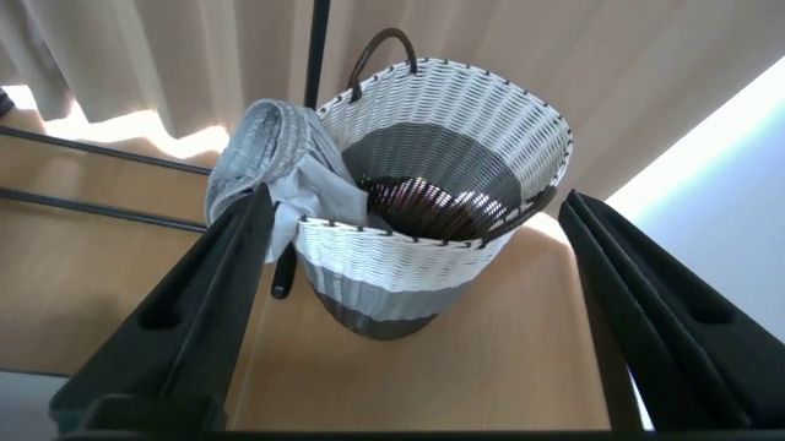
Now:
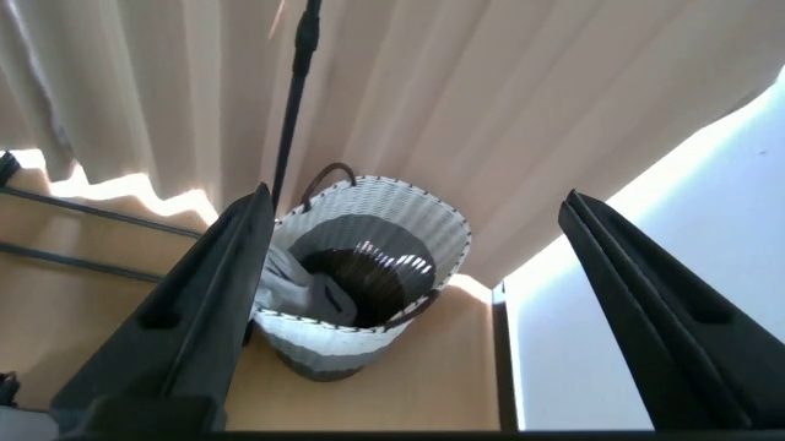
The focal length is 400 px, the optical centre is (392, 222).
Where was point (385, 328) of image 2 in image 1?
[483, 242]
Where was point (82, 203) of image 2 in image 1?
[82, 142]
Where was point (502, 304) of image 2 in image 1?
hidden
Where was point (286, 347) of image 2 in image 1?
[339, 287]
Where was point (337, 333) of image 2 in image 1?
[416, 250]
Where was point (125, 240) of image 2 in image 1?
[136, 182]
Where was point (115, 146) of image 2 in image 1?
[114, 65]
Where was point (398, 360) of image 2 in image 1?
[470, 314]
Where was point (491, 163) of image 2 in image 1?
[591, 40]
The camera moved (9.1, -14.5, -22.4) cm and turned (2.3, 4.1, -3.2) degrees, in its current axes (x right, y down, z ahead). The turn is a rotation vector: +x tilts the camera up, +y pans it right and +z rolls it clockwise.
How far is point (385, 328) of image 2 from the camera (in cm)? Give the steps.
Match in image 1: (483, 242)
Lens distortion: small
Without the rotation = (483, 242) rotated by (-2.3, -4.1, 3.2) degrees = (452, 262)
Parallax in x = 452 - 385 = 67 px
Pixels from centre = 452 - 392 = 60 px
Depth = (focal length * move right - pixels from centre * move ahead) / parallax = (400 * 9.1 - 60 * (-22.4)) / 67 = (3640 - (-1344)) / 67 = 4984 / 67 = 74.4 cm
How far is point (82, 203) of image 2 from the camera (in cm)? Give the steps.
Match in image 1: (82, 142)
Lens distortion: small
Without the rotation = (82, 142) rotated by (-2.3, -4.1, 3.2) degrees = (41, 135)
Parallax in y = 135 - 203 = -68 px
Pixels from centre = 135 - 222 = -87 px
Depth = (focal length * move down - pixels from centre * move ahead) / parallax = (400 * (-14.5) - (-87) * (-22.4)) / (-68) = (-5800 - 1948.8) / (-68) = -7748.8 / (-68) = 114.0 cm
